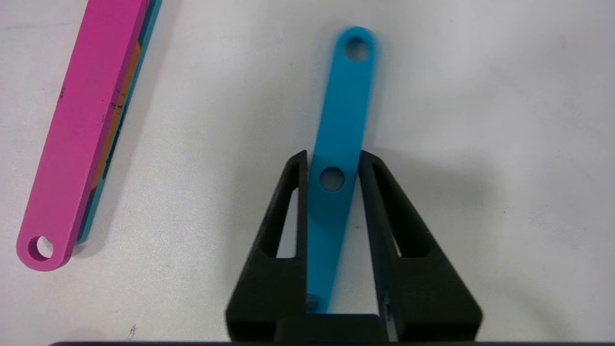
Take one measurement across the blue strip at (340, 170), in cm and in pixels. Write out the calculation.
Actual size ≈ 1.8 cm
Edges: (311, 165), (357, 173)
Size in pixels = sqrt((357 - 311)^2 + (173 - 165)^2) = 47 px
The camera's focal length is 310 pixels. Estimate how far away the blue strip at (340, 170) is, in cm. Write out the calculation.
Distance = focal length * actual size / size in pixels = 310 * 1.8 / 47 = 11.9 cm
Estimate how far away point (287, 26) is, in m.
0.129
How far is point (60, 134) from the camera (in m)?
0.115
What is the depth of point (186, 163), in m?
0.132
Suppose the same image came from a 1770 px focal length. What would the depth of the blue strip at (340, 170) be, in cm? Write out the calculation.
Distance = focal length * actual size / size in pixels = 1770 * 1.8 / 47 = 67.8 cm
